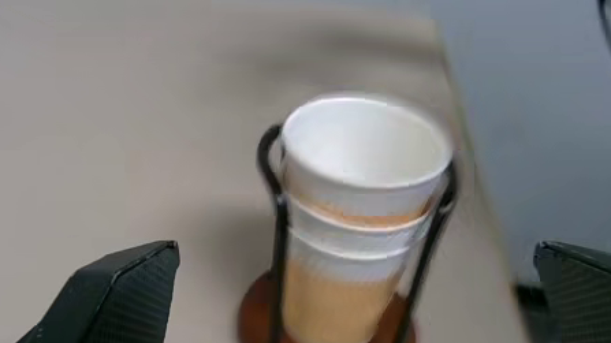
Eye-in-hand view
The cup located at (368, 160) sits 0.262 m from the camera.
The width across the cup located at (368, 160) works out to 0.072 m.
